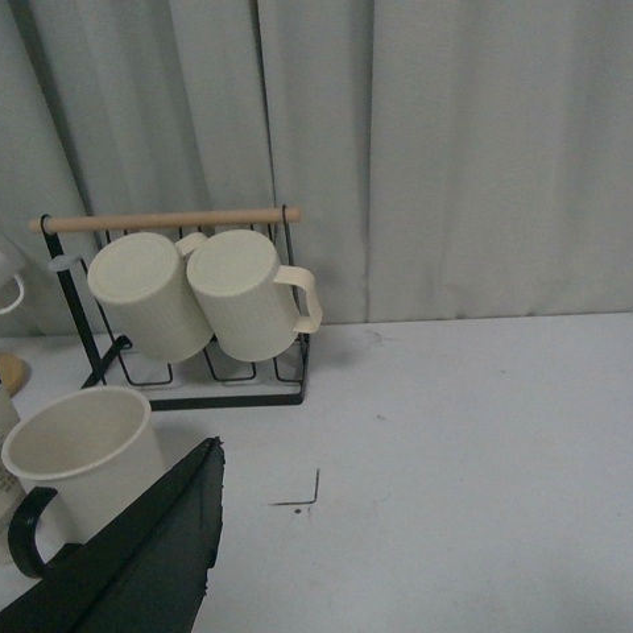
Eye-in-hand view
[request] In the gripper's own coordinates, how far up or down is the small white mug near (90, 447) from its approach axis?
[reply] Down: 22.8 centimetres.
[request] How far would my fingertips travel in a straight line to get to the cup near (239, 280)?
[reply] Approx. 34.6 centimetres.
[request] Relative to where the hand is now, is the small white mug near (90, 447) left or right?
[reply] Left.
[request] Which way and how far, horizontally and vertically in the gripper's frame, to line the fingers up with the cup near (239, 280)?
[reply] Left: 11.7 centimetres, then down: 11.2 centimetres.
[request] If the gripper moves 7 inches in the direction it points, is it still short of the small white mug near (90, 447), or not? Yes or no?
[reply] Yes.
